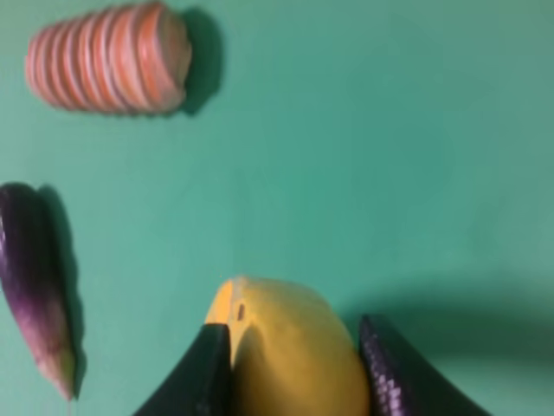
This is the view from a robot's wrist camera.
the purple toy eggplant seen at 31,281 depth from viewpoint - 374 millimeters.
